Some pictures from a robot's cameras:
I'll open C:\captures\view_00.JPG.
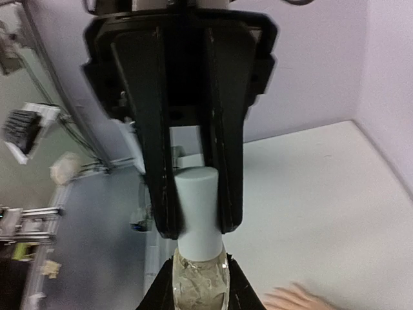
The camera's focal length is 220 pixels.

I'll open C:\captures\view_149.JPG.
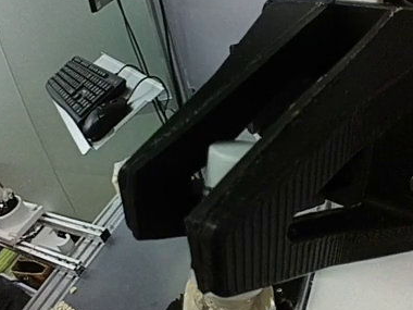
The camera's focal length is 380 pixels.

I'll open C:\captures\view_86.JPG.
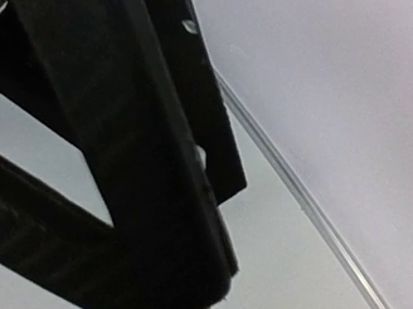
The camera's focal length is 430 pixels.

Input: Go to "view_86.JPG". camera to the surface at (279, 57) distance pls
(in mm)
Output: Somewhere near 750 mm.
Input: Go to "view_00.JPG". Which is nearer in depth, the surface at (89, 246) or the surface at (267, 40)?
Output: Looks like the surface at (267, 40).
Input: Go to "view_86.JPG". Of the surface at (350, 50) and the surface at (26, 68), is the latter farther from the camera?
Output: No
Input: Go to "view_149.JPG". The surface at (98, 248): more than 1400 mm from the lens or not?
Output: No
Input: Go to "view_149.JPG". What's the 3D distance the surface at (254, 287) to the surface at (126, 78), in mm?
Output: About 758 mm, straight-line.
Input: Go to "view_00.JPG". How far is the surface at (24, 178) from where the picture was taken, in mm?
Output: It's about 1379 mm away.
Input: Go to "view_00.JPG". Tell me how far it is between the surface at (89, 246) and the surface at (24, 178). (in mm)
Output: Straight line: 1297 mm.
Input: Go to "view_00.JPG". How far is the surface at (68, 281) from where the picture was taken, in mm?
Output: Its depth is about 529 mm.
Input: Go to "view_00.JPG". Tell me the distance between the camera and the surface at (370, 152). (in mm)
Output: It's 636 mm away.
